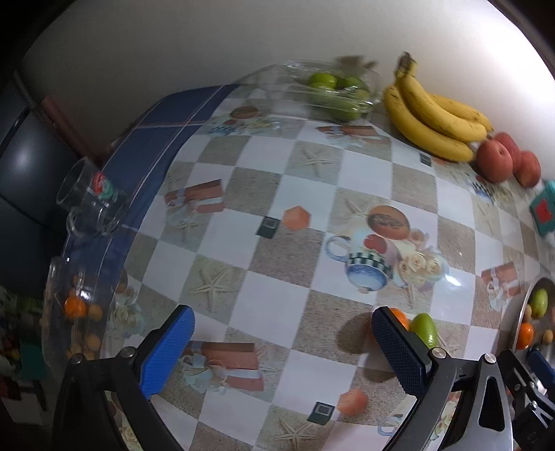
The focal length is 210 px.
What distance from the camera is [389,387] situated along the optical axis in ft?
0.50

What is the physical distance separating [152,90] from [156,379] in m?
0.68

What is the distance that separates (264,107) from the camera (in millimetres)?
316

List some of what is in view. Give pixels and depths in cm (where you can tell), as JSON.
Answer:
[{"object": "small round orange tangerine", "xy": [400, 317]}, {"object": "oval green fruit", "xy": [425, 328], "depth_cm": 14.4}]

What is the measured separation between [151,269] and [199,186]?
0.13m

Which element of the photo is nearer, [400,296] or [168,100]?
[400,296]

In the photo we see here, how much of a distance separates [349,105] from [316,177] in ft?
0.43

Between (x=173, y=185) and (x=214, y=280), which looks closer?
(x=214, y=280)

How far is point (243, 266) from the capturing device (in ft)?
0.71

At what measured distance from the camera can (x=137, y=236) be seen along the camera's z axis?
252 millimetres

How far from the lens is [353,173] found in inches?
9.39

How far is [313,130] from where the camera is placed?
274mm

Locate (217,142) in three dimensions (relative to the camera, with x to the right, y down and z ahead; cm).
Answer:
(-9.5, -15.2, 28.4)

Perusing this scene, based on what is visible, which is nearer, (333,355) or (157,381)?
(157,381)

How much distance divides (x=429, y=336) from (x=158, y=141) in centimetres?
50.0

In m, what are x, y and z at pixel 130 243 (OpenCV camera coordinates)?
(-0.215, -0.001, 0.250)

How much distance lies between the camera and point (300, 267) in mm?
210

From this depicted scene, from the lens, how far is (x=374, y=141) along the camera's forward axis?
0.840 ft
